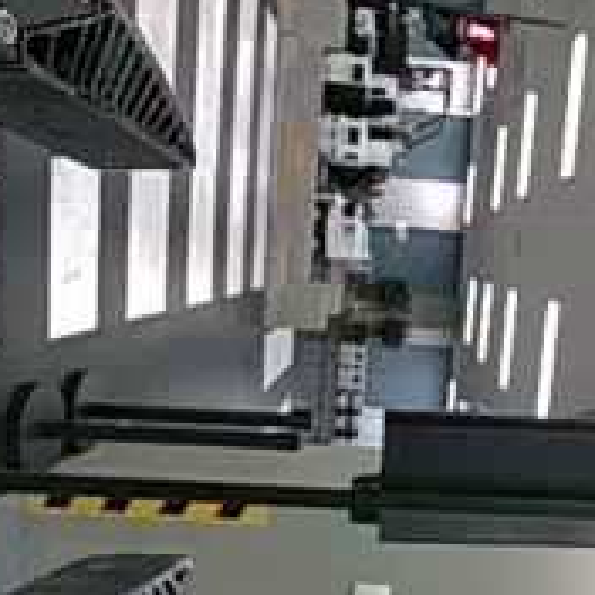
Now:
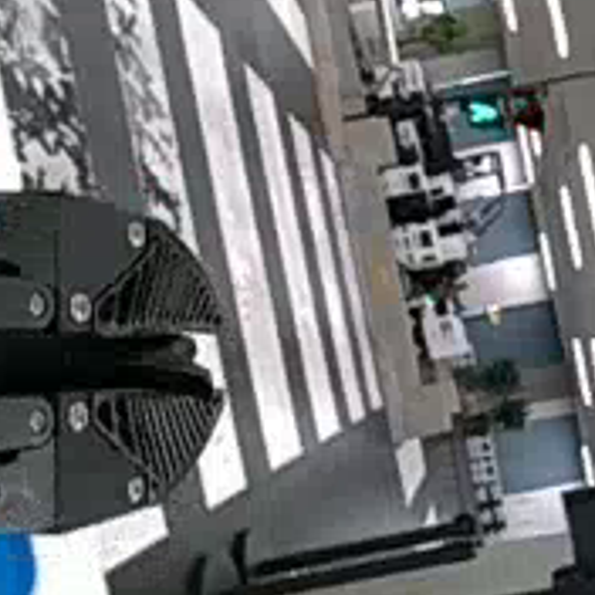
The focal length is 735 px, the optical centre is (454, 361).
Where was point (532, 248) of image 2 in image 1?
[458, 177]
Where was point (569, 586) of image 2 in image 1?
[364, 492]
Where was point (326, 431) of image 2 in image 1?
[195, 297]
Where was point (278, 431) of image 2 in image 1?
[144, 284]
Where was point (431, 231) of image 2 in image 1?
[361, 129]
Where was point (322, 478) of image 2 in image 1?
[179, 342]
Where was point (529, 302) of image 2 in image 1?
[439, 229]
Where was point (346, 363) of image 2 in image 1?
[236, 236]
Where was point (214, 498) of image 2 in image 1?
[57, 331]
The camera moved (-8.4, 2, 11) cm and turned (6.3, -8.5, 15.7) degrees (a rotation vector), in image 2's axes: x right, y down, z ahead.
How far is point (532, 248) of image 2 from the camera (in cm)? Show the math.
In image 1: (458, 177)
Lens distortion: small
Corrected for the turn = (458, 177) rotated by (-6.3, 8.5, -15.7) degrees = (527, 250)
Shift in x = 527 - 532 = -5 px, too small to triangulate
Depth ≈ 1180.1 cm
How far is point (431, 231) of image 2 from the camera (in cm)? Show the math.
In image 1: (361, 129)
Lens distortion: small
Corrected for the turn = (361, 129) rotated by (-6.3, 8.5, -15.7) degrees = (424, 234)
Shift in x = 424 - 431 = -7 px, too small to triangulate
Depth ≈ 869.1 cm
